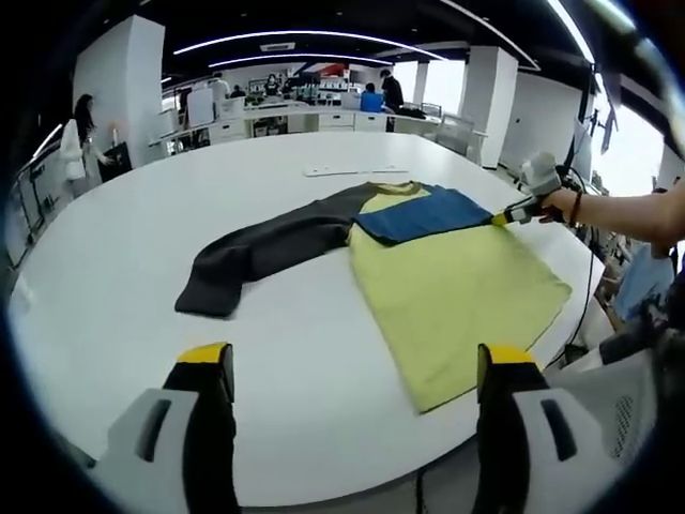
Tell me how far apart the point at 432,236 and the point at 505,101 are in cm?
468.0

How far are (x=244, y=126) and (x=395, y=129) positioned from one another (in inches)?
79.34

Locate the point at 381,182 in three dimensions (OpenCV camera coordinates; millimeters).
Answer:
(70, -173, 531)

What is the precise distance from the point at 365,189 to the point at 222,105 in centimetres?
221.3

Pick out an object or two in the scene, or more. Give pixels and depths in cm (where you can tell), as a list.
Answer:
- table [128, 268]
- garment [450, 278]: 29.4 cm
- flat strip [340, 169]: 57.9 cm

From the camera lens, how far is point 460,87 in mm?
3558

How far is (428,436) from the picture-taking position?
14.1 centimetres

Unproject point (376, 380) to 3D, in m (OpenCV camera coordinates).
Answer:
(0.022, 0.119, 0.188)

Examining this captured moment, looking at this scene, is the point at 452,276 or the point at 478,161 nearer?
the point at 452,276

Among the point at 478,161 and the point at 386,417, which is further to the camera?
the point at 478,161

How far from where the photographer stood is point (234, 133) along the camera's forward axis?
181.6 centimetres

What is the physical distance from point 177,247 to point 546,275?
2.248 feet

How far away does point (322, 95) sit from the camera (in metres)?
4.535

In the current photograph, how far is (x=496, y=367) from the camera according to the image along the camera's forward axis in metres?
0.071

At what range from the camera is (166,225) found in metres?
0.368

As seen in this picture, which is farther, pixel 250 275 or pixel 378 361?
pixel 250 275

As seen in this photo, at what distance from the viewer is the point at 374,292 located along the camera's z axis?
27.0 centimetres

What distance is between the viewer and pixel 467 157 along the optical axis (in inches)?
96.14
